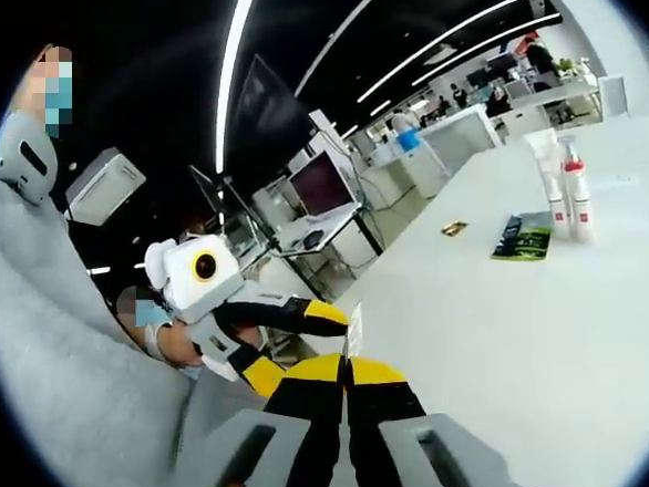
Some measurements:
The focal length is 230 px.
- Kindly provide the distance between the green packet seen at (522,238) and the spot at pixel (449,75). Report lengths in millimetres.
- The distance of the green packet seen at (522,238) from the spot at pixel (449,75) is about 5902mm.
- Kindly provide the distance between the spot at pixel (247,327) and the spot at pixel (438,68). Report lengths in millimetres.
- The distance of the spot at pixel (247,327) from the spot at pixel (438,68) is about 6430mm.
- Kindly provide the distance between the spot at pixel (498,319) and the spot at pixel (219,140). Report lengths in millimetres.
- The distance of the spot at pixel (498,319) from the spot at pixel (219,140) is about 3791mm.
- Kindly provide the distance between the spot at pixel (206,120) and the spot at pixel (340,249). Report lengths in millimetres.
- The distance of the spot at pixel (206,120) from the spot at pixel (340,249) is about 2537mm.
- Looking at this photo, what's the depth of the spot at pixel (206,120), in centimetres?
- In this image, the depth of the spot at pixel (206,120) is roughly 259.6cm.
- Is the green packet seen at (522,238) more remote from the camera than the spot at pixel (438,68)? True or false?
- False
